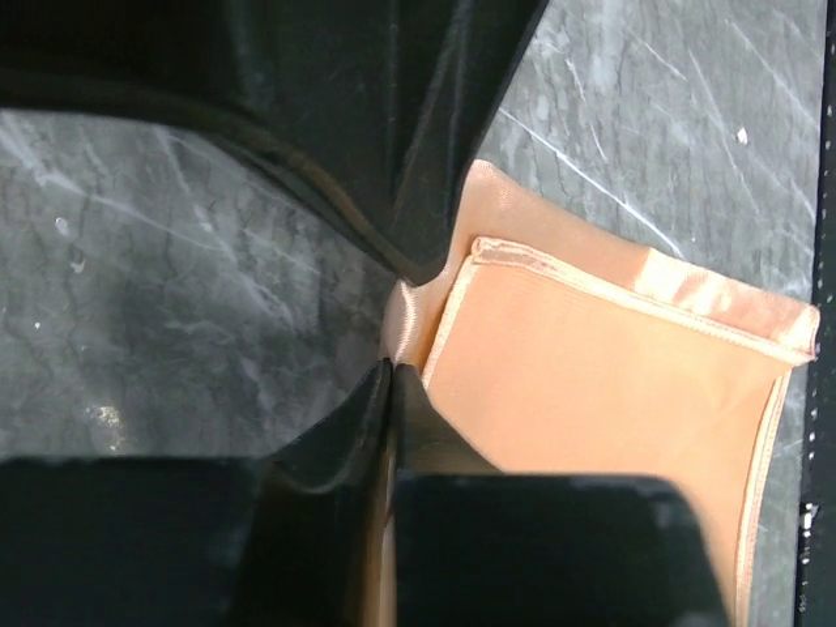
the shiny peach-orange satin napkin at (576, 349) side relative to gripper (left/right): Right
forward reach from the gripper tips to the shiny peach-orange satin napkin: 4.5cm
